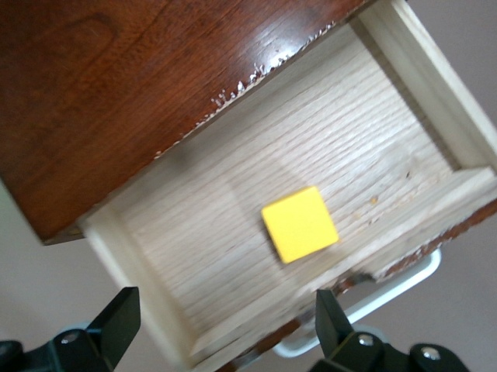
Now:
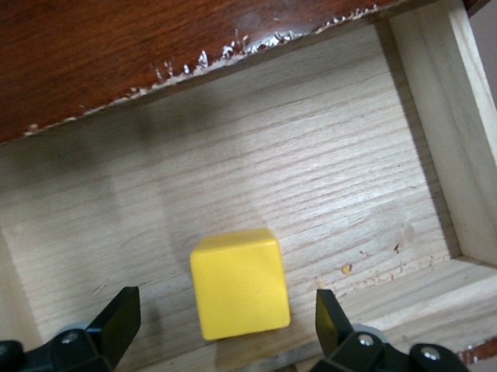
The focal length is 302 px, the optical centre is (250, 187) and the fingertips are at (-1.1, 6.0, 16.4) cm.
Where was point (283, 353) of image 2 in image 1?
[341, 262]
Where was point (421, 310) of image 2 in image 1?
[431, 210]
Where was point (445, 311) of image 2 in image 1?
[448, 206]
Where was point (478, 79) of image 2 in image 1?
[424, 39]
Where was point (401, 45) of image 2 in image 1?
[369, 27]
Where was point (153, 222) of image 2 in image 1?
[227, 203]
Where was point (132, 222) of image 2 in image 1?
[213, 207]
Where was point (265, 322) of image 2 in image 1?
[321, 242]
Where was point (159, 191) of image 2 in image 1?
[226, 180]
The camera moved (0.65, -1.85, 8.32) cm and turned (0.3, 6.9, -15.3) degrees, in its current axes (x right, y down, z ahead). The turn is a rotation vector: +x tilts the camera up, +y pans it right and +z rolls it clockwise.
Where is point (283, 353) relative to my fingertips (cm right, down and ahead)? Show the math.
Match in image 1: (341, 262)
Lens distortion: small
With the camera's turn undone = (341, 262) rotated by (-0.3, -6.9, 15.3) degrees = (281, 278)
Parallax in y = 278 - 353 = -75 px
Pixels from centre = 278 - 187 = 91 px
Depth = (focal length * move down - pixels from centre * move ahead) / parallax = (302 * (-1.85) - 91 * 8.32) / (-75) = (-558.7 - 757.12) / (-75) = -1315.82 / (-75) = 17.5 cm
Right of the camera = (x - centre x) * depth / focal length = (283 - 250) * 17.5 / 302 = 1.9 cm
Down from the camera = (y - centre y) * depth / focal length = (353 - 187) * 17.5 / 302 = 9.6 cm
Offset = (right, down, depth) - fingertips = (1.9, 9.6, 17.5) - (-1.1, 6.0, 16.4) = (3.0, 3.6, 1.1) cm
Would the fingertips close on that exact spot? no
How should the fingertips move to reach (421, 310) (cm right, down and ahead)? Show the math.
Match in image 1: (431, 210)
Lens distortion: small
With the camera's turn undone = (431, 210) rotated by (-0.3, -6.9, 15.3) degrees = (374, 250)
Parallax in y = 250 - 310 = -60 px
Pixels from centre = 250 - 187 = 63 px
Depth = (focal length * move down - pixels from centre * move ahead) / parallax = (302 * (-1.85) - 63 * 8.32) / (-60) = (-558.7 - 524.16) / (-60) = -1082.86 / (-60) = 18.0 cm
Right of the camera ≈ 10.3 cm
Down from the camera ≈ 7.5 cm
Offset = (right, down, depth) - fingertips = (10.3, 7.5, 18.0) - (-1.1, 6.0, 16.4) = (11.4, 1.5, 1.6) cm
Would the fingertips close on that exact spot? no
